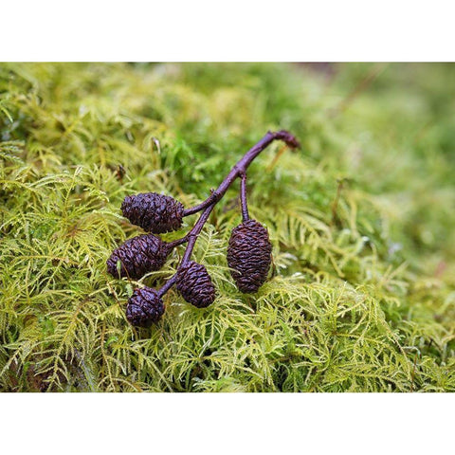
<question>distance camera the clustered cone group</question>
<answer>160 mm.</answer>
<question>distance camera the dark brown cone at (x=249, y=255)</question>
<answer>166 mm.</answer>
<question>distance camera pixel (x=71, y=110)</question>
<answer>210 mm.</answer>
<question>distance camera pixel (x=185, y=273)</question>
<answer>161 mm.</answer>
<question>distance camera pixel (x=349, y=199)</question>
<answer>212 mm.</answer>
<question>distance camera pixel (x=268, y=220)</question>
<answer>196 mm.</answer>
